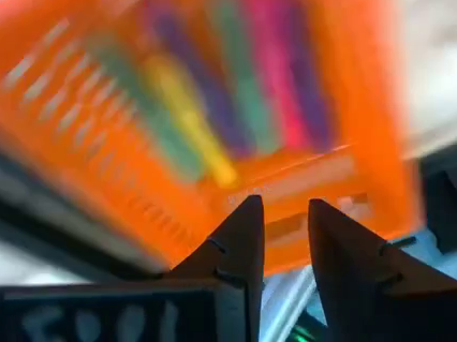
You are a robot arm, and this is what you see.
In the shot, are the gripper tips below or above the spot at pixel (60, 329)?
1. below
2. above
2.
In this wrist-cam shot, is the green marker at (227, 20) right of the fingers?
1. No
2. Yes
1.
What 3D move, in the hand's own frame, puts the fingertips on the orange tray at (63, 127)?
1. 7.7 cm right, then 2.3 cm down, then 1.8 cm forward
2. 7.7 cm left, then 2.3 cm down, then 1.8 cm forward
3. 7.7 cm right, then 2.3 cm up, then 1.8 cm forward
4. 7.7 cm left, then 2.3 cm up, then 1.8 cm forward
4.
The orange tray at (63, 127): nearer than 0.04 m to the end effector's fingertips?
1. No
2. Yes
1.
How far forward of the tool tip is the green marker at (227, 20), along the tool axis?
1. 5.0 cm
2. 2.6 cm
1.
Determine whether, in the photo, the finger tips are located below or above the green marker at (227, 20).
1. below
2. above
1.
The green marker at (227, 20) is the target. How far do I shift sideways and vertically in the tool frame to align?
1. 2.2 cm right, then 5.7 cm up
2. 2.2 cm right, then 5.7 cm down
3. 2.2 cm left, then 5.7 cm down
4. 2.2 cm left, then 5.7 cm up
4.
